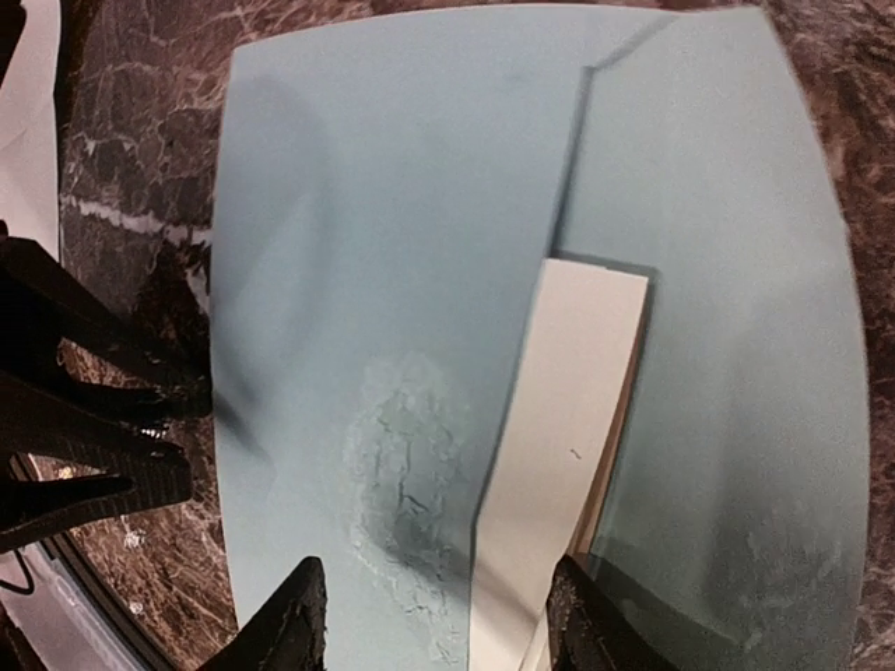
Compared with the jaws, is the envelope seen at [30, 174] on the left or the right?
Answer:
The answer is left.
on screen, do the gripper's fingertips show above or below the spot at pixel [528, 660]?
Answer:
The gripper's fingertips appear above the spot at pixel [528, 660] in the picture.
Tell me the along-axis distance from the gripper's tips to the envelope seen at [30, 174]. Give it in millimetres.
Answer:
130 mm along the approach axis.
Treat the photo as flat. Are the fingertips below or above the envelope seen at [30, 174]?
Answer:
In the photo, the fingertips are below the envelope seen at [30, 174].
